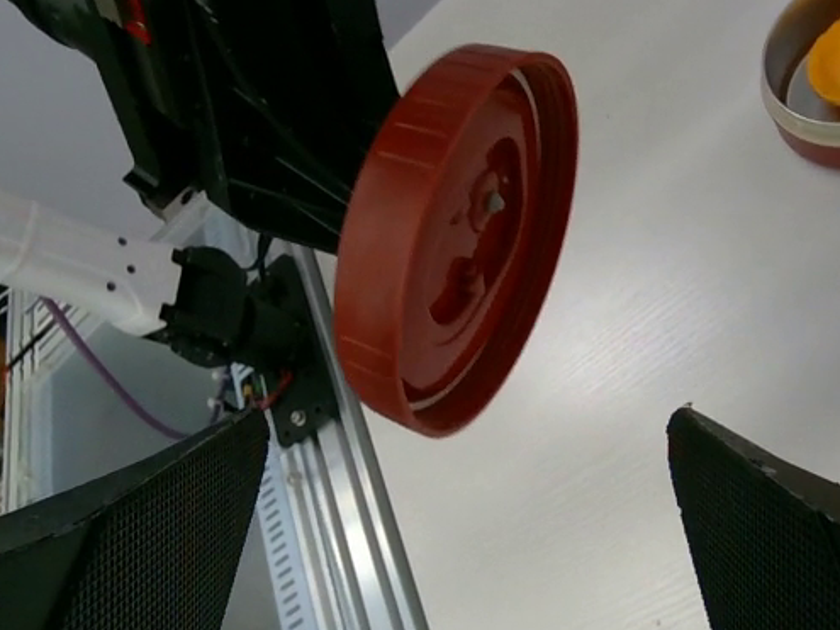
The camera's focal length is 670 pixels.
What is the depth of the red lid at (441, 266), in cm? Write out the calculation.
True span ≈ 9.8 cm
Edge pixels: (391, 419), (513, 51)
Span in the image = √((513 − 391)² + (419 − 51)²) = 388 px
Depth = focal length × true span ÷ span in the image = 670 × 9.8 ÷ 388 = 16.9 cm
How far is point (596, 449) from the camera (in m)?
0.44
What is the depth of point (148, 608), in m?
0.10
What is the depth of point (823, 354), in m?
0.38
